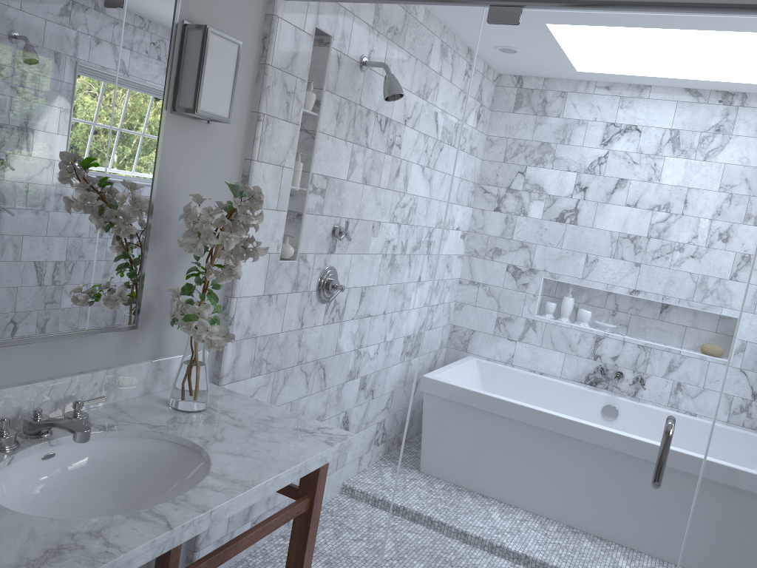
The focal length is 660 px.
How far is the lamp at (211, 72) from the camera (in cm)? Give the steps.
Edges: (212, 27), (200, 119)
Real size ≈ 27.9 cm
Size in the image = √((212 − 200)² + (119 − 27)²) = 93 px
Depth = focal length × real size / size in the image = 660 × 27.9 / 93 = 198.0 cm
